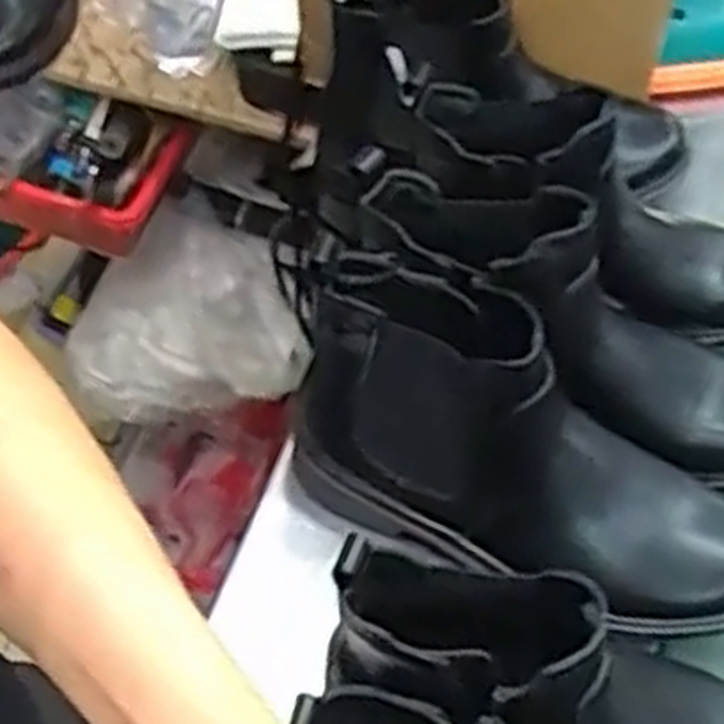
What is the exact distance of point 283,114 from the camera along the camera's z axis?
0.935 meters

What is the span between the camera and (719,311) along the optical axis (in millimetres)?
734

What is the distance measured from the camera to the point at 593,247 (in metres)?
0.601

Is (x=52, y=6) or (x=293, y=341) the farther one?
(x=293, y=341)

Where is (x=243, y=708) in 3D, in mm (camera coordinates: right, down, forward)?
(-35, 102, 352)

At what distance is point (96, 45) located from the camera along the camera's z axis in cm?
98.6

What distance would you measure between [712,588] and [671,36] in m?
0.427

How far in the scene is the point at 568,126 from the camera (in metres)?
0.657

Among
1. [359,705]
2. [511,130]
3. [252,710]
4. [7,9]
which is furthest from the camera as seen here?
[7,9]

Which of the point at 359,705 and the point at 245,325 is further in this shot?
the point at 245,325

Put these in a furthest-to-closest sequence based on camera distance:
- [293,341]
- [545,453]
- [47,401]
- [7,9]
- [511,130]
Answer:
1. [293,341]
2. [7,9]
3. [511,130]
4. [545,453]
5. [47,401]

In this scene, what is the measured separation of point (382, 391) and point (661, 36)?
42.2 cm

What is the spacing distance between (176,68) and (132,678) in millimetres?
688

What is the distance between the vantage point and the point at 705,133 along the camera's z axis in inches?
36.01

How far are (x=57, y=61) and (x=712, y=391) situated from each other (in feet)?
1.982

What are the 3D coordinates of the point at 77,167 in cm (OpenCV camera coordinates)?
(-24.5, -16.7, 100.5)

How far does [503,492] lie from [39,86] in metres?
0.625

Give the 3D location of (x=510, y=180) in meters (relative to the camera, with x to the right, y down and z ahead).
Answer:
(0.081, -0.099, 0.648)

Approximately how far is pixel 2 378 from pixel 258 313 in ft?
2.236

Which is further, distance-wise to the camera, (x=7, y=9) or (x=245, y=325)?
(x=245, y=325)

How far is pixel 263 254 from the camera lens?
1.103 metres

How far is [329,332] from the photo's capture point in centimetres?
59.8

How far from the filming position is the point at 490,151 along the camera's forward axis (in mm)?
657
